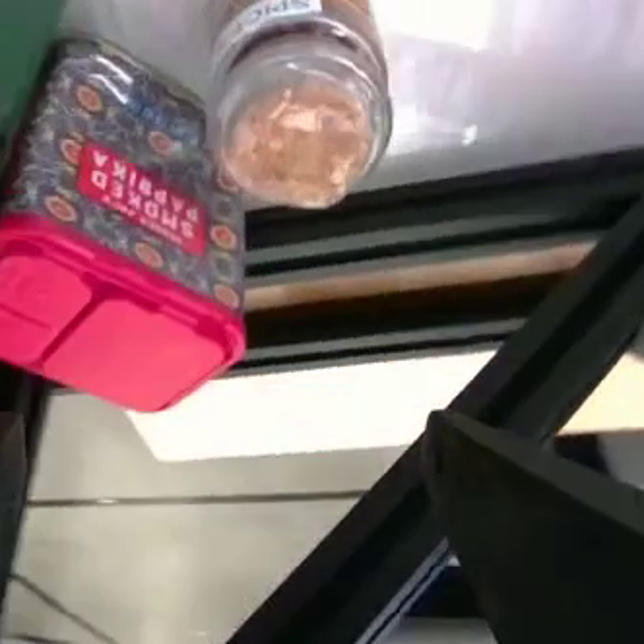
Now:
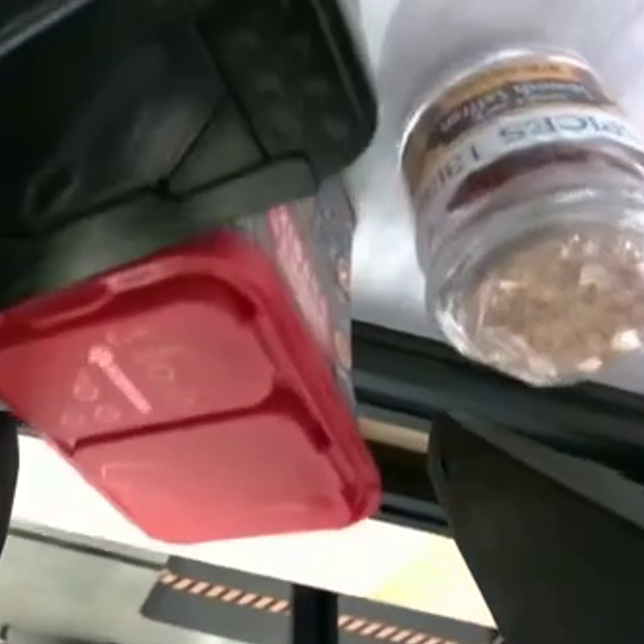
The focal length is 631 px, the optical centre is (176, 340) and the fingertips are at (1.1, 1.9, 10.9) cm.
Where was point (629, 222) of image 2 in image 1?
[312, 73]
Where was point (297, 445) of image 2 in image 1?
[136, 314]
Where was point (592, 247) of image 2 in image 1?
[293, 100]
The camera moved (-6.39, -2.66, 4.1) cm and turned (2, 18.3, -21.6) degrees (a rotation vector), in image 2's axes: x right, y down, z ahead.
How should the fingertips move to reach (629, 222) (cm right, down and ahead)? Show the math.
In image 1: (312, 73)
Lens distortion: small
Without the rotation = (312, 73) rotated by (-2, -18.3, 21.6) degrees = (193, 136)
Parallax in x = 193 - 629 = -436 px
Pixels from centre = 193 - 176 = 17 px
Depth = (focal length × move right - pixels from centre × move ahead) / parallax = (631 × (-6.39) - 17 × 4.1) / (-436) = (-4032.09 - 69.7) / (-436) = -4101.79 / (-436) = 9.4 cm
Right of the camera = (x - centre x) × depth / focal length = (629 - 176) × 9.4 / 631 = 6.7 cm
Down from the camera = (y - centre y) × depth / focal length = (222 - 340) × 9.4 / 631 = -1.8 cm
Offset = (right, down, depth) - fingertips = (6.7, -1.8, 9.4) - (1.1, 1.9, 10.9) = (5.6, -3.7, -1.5) cm
Between the fingers? no
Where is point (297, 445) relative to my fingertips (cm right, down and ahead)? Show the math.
In image 1: (136, 314)
Lens distortion: small
Without the rotation = (136, 314) rotated by (-2, -18.3, 21.6) degrees = (-63, 281)
Parallax in x = -63 - 297 = -360 px
Pixels from centre = -63 - 176 = -239 px
Depth = (focal length × move right - pixels from centre × move ahead) / parallax = (631 × (-6.39) - (-239) × 4.1) / (-360) = (-4032.09 - (-979.9)) / (-360) = -3052.19 / (-360) = 8.5 cm
Right of the camera = (x - centre x) × depth / focal length = (297 - 176) × 8.5 / 631 = 1.6 cm
Down from the camera = (y - centre y) × depth / focal length = (445 - 340) × 8.5 / 631 = 1.4 cm
Offset = (right, down, depth) - fingertips = (1.6, 1.4, 8.5) - (1.1, 1.9, 10.9) = (0.5, -0.5, -2.4) cm
Between the fingers? maybe
